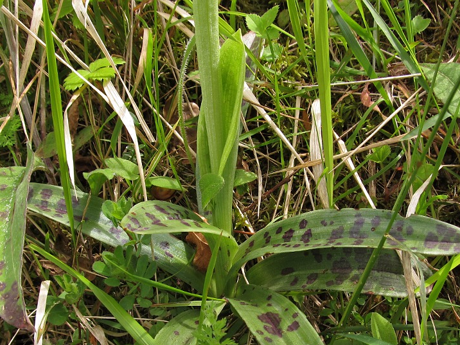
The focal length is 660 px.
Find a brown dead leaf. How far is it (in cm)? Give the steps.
Position in the image: (200, 250)
Opposite edges: (194, 232), (205, 271)
Size in the image = √((205 - 194)² + (271 - 232)²) = 41 px
True size ≈ 2.0 cm
Distance = focal length × true size / size in the image = 660 × 2.0 / 41 = 32.2 cm
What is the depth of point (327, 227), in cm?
30.2
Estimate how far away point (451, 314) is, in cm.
32.5
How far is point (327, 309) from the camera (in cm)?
32.6
